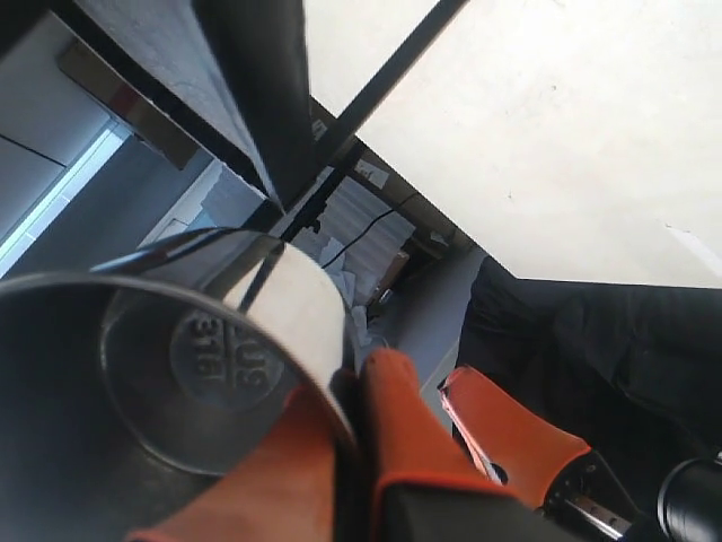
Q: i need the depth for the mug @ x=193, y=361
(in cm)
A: approximately 14.2 cm
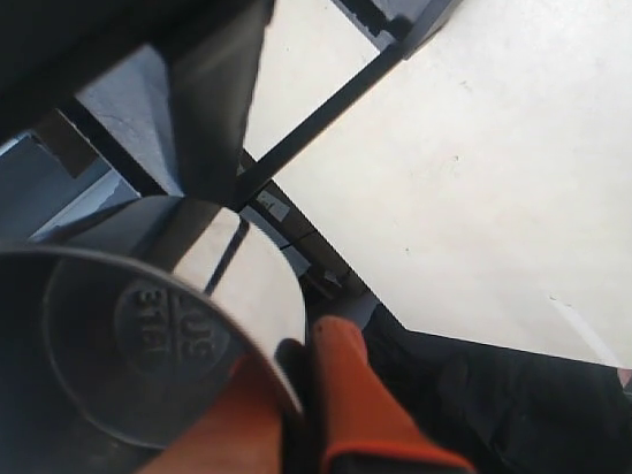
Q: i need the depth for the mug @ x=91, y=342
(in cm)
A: approximately 13.2 cm
